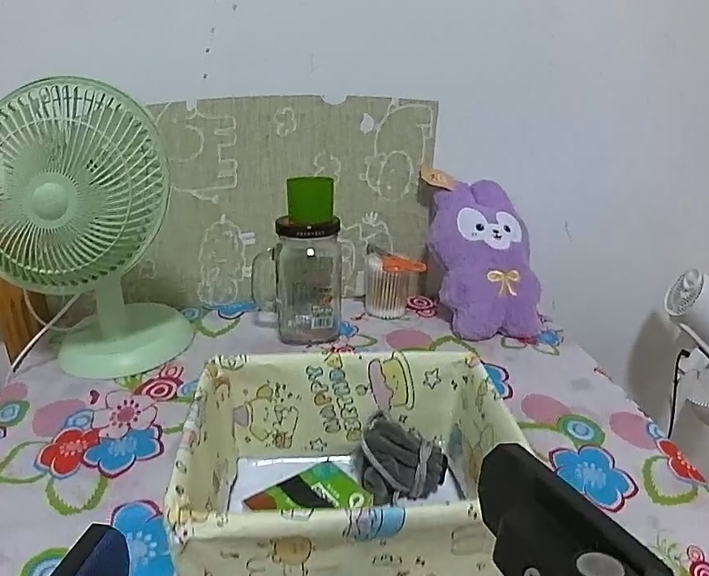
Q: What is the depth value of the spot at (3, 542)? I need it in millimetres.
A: About 268 mm.
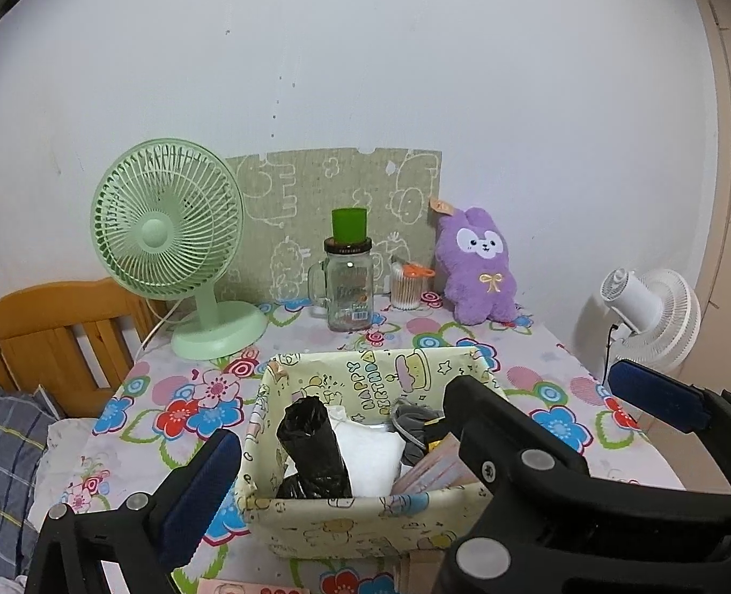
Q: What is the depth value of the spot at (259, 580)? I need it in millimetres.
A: About 174 mm.
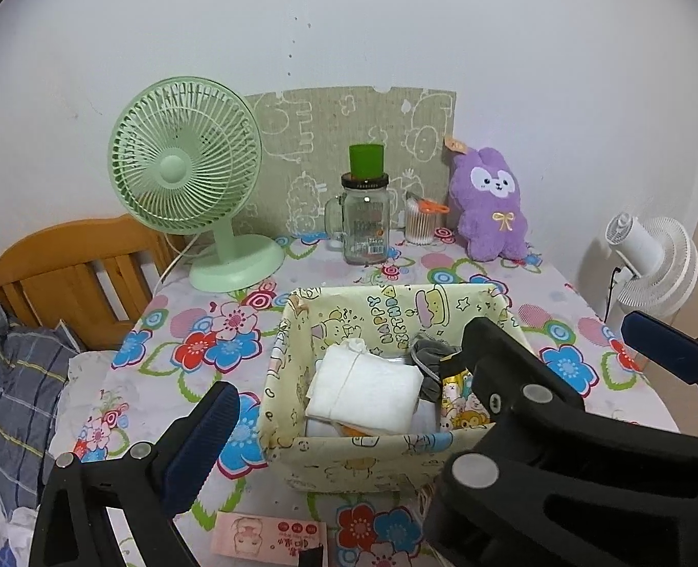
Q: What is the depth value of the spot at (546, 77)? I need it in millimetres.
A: About 451 mm.
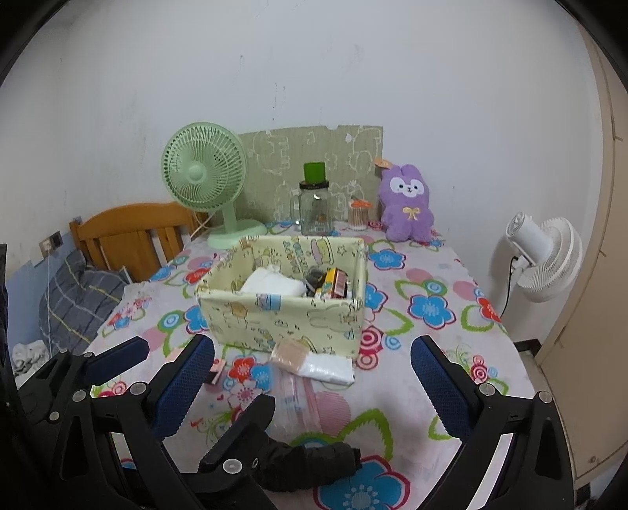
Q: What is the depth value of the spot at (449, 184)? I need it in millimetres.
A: About 609 mm.
